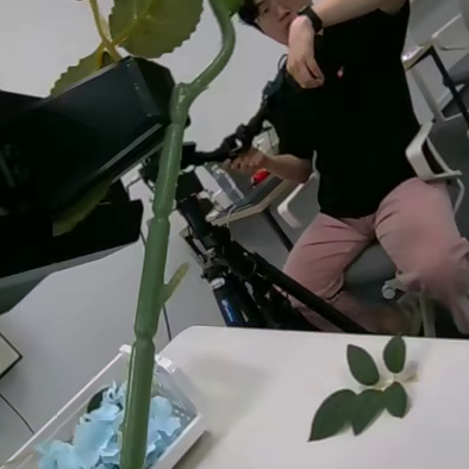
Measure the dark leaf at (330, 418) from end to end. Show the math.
True size ≈ 7.4 cm
Edge pixels: (309, 439), (355, 394)
Apparent size = sqrt((355 - 309)^2 + (439 - 394)^2) = 64 px
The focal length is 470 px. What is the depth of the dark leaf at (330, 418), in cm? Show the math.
Depth = focal length * true size / apparent size = 470 * 7.4 / 64 = 54.3 cm
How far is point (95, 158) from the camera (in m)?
0.157
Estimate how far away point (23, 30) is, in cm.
212.0
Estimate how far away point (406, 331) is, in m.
1.738
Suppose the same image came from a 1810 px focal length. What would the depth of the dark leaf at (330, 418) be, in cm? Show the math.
Depth = focal length * true size / apparent size = 1810 * 7.4 / 64 = 209.3 cm
